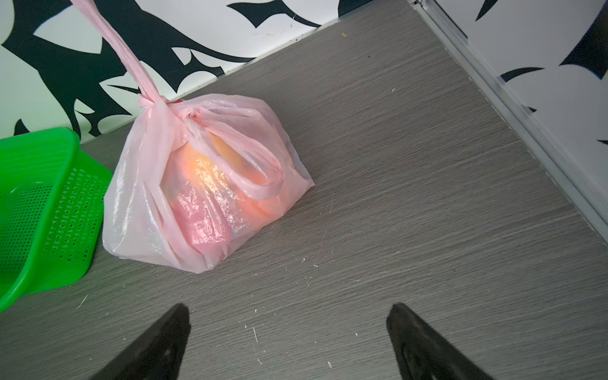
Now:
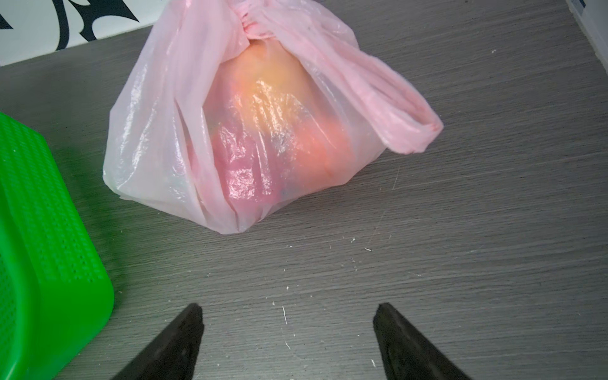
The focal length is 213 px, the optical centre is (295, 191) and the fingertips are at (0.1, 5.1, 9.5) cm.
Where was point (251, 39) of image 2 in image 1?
[189, 135]
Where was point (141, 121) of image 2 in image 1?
[126, 199]
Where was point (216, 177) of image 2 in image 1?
[178, 230]
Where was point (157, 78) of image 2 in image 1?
[135, 167]
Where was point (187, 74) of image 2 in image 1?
[150, 163]
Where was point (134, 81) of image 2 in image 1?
[118, 173]
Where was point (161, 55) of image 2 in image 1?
[136, 152]
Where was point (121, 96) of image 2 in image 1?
[110, 185]
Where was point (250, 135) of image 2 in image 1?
[200, 196]
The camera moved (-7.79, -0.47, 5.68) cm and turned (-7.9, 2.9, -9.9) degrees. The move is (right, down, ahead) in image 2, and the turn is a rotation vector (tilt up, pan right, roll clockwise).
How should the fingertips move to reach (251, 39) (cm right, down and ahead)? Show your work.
Match in image 1: (189, 135)
Lens distortion: small
Without the rotation = (189, 135) rotated by (7.9, -2.9, 9.9) degrees = (184, 80)
Disparity in x = 184 − 251 = -67 px
Pixels from centre = 184 − 295 = -111 px
Depth = (focal length × move right − pixels from centre × move ahead) / disparity = (213 × (-7.79) − (-111) × 5.68) / (-67) = (-1659.27 − (-630.48)) / (-67) = -1028.79 / (-67) = 15.4 cm
Right of the camera ≈ -3.2 cm
Down from the camera ≈ -10.2 cm
Offset = (right, down, depth) − fingertips = (-3.2, -10.2, 15.4) − (0.1, 5.1, 9.5) = (-3.3, -15.3, 5.9) cm
If I closed now, would that point be between the fingertips? no
